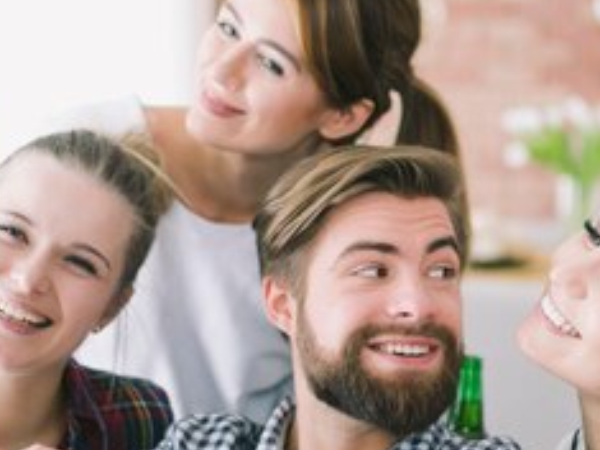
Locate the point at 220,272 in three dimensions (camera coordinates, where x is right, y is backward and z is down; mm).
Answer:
(-122, -2119, 73)

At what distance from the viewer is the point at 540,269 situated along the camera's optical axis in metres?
4.23

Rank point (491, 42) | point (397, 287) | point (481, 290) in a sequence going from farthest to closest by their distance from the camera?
point (491, 42) > point (481, 290) > point (397, 287)

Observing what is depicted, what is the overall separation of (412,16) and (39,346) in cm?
86

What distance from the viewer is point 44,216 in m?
1.64

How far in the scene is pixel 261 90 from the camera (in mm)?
2017

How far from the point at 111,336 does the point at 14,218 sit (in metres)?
0.41

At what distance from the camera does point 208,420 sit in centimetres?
158

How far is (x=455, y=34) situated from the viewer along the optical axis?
5.78 metres

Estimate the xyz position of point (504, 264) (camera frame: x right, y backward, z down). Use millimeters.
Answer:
(641, -4254, 124)

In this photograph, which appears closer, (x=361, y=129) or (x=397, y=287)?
(x=397, y=287)

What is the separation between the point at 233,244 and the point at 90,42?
3266 mm

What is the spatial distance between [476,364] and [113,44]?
376 centimetres

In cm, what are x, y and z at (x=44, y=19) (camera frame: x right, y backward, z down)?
(-92, -495, -74)

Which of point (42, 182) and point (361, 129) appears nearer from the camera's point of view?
point (42, 182)

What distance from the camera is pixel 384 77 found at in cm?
210

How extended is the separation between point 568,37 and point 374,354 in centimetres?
436

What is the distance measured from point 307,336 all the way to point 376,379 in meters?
0.11

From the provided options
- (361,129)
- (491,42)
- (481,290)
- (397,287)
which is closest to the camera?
(397,287)

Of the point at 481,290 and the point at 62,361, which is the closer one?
the point at 62,361

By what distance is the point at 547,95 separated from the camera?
5.62 meters

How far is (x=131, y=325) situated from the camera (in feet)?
6.89

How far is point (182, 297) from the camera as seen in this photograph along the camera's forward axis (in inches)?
84.9
